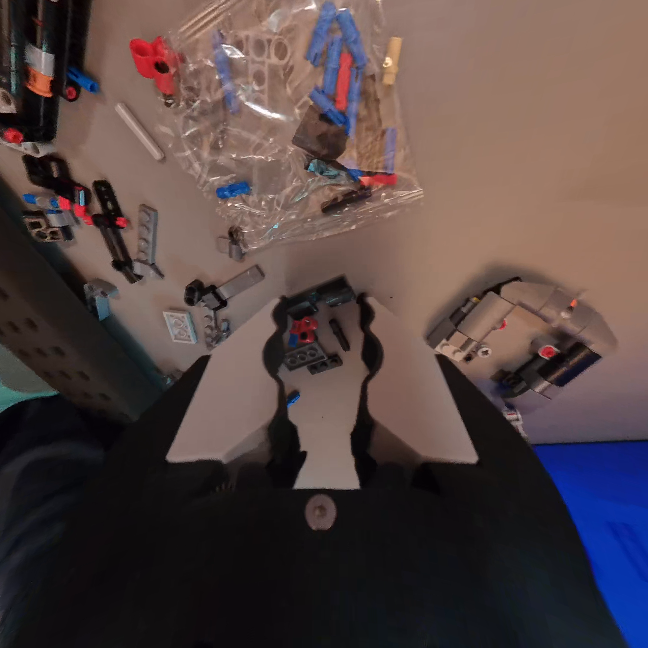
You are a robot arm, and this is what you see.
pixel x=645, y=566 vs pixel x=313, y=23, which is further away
Pixel x=645, y=566 is more distant.
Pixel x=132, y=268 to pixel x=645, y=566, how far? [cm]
My estimate is 30.2 centimetres.
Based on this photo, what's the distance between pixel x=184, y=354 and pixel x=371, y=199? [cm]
Estimated: 16.7 centimetres.
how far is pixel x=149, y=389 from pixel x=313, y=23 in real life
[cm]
23.0 centimetres or so.
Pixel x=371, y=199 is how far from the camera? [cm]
Maybe 12.4 centimetres.
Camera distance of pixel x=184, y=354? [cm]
Somewhere near 20.1 centimetres.
